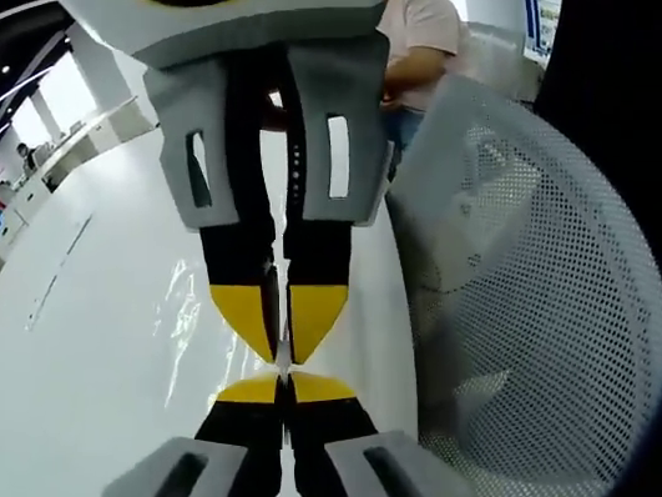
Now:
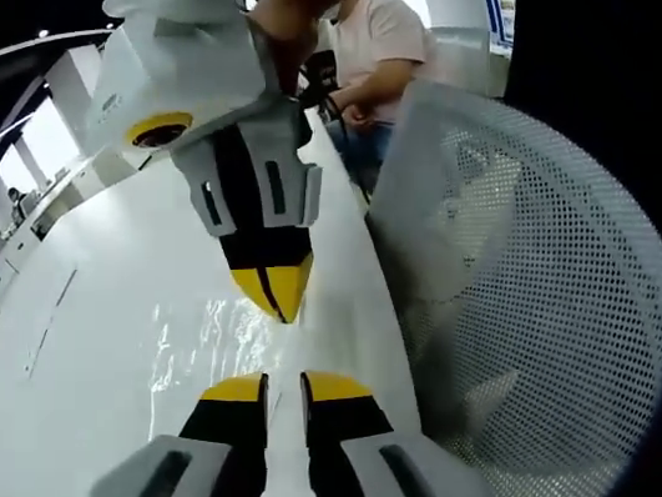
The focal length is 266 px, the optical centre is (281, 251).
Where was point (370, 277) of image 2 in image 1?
[380, 257]
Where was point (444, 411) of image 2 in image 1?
[434, 398]
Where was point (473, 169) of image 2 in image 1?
[491, 167]
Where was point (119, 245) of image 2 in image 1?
[133, 199]
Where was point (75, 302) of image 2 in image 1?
[84, 254]
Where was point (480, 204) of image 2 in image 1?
[495, 203]
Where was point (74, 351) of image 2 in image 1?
[79, 302]
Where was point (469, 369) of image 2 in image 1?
[463, 360]
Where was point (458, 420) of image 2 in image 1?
[445, 408]
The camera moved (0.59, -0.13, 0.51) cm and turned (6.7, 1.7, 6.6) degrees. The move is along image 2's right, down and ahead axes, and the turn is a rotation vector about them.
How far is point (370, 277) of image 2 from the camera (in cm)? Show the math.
Same point in image 1: (380, 257)
Lens distortion: small
With the camera's turn undone = (380, 257) rotated by (-6.7, -1.7, -6.6) degrees = (374, 277)
Parallax in x = 374 - 370 = 4 px, too small to triangulate
Depth ≈ 23.8 cm
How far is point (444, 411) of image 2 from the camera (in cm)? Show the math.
Same point in image 1: (434, 398)
Lens distortion: too large to triangulate
Depth ≈ 13.5 cm
